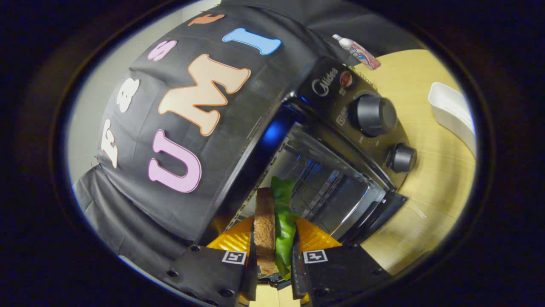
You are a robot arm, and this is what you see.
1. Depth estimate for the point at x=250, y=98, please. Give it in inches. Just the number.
20.0
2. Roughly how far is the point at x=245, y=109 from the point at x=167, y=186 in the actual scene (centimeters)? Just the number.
55.9
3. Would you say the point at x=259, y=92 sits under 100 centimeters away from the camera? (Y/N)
Y
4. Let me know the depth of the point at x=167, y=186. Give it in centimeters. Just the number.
52.4
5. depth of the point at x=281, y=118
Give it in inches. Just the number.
3.1
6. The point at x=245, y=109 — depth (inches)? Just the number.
20.3
